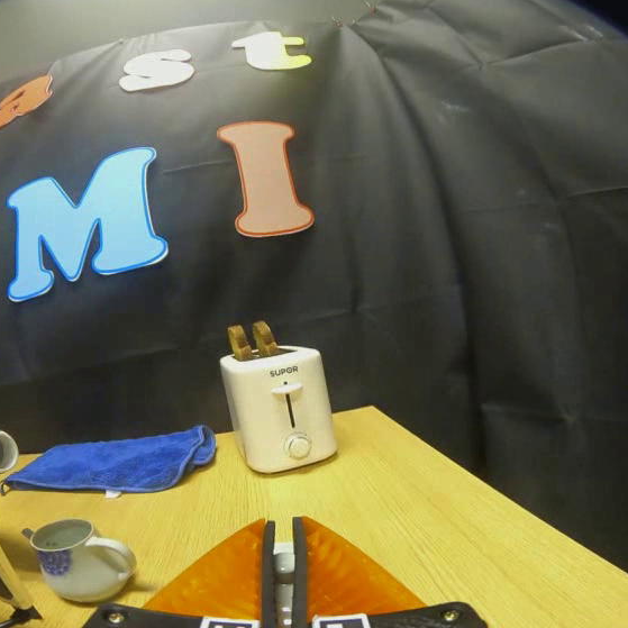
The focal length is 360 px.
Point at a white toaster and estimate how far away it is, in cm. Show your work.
Location: (278, 399)
Edges: (230, 417), (329, 398)
Size in the image = √((329 − 230)² + (417 − 398)²) = 101 px
Physical size ≈ 13.0 cm
Distance = focal length × physical size ÷ size in the image = 360 × 13.0 ÷ 101 = 46.3 cm
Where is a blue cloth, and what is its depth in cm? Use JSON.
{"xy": [133, 466], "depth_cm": 46.5}
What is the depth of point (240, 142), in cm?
63.1
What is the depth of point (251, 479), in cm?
44.7
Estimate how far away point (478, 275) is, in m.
0.517
